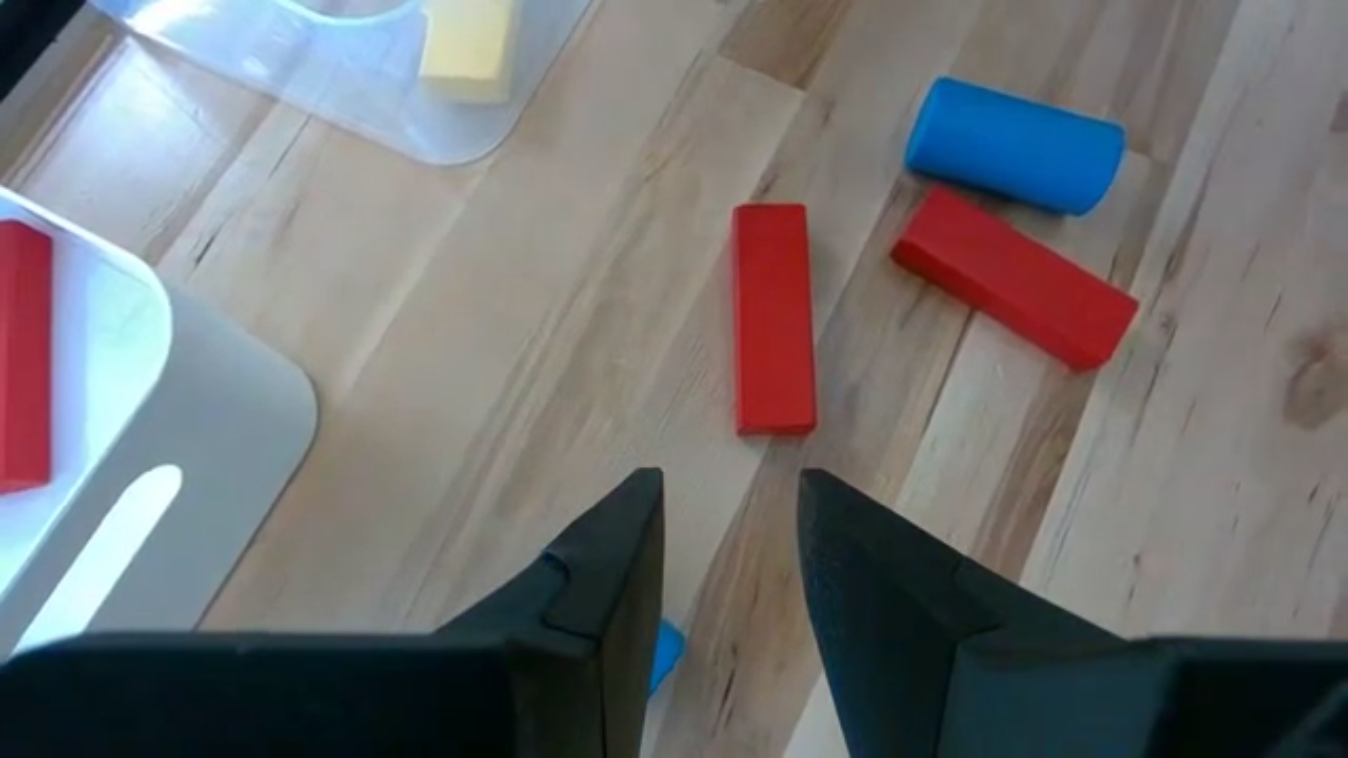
Q: Pushing it toward the image centre, which direction does the blue block at (999, 144) go: left or right?
A: Left
Q: Which way should the gripper drift, left or right, to bump into the blue block at (999, 144)?
A: Right
